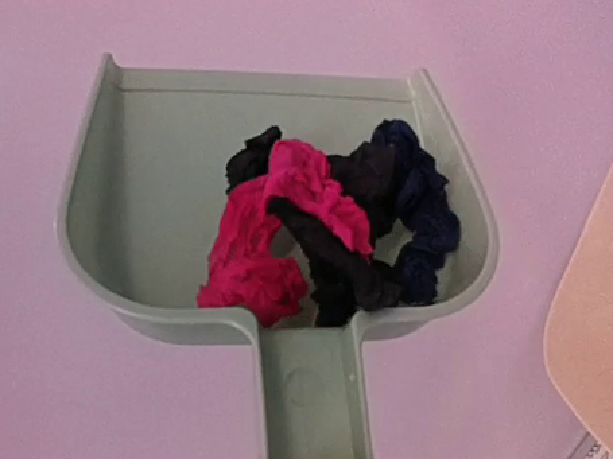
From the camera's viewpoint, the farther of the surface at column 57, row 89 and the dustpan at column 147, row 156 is the surface at column 57, row 89.
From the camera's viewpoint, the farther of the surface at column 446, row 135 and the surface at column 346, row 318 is the surface at column 446, row 135.
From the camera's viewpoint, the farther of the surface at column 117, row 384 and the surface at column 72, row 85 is the surface at column 117, row 384.
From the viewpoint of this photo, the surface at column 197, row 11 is 40.8 cm away.
